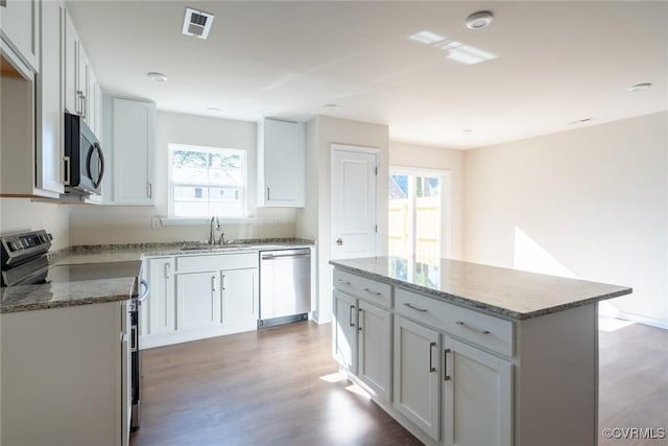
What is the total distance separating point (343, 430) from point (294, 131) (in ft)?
11.2

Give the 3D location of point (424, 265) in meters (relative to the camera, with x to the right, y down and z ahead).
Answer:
(0.66, 0.31, 2.43)

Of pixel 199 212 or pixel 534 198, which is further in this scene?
pixel 534 198

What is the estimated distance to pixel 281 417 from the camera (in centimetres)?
217

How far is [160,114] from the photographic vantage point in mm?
3908

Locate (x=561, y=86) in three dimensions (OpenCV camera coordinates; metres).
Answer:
(2.10, -1.27, 3.08)

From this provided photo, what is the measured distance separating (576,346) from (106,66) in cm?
367

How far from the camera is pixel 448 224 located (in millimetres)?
6160

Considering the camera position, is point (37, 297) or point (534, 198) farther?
point (534, 198)

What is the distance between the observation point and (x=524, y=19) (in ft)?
6.64

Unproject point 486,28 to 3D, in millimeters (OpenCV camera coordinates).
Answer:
(978, -1241, 2129)

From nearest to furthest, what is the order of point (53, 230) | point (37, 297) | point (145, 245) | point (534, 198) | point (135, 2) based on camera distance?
point (37, 297) → point (135, 2) → point (53, 230) → point (145, 245) → point (534, 198)

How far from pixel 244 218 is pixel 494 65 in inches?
127

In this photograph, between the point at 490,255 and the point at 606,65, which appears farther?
the point at 490,255

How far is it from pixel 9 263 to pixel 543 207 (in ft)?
19.3

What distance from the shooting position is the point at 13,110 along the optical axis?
1426 mm

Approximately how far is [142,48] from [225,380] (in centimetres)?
257

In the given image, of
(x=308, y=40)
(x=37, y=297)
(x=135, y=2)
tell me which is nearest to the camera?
(x=37, y=297)

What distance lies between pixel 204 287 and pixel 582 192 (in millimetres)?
5022

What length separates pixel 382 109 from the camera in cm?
381

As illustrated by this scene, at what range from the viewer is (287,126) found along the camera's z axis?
4.27 meters

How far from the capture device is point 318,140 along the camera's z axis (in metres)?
4.07

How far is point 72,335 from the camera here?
1479 mm
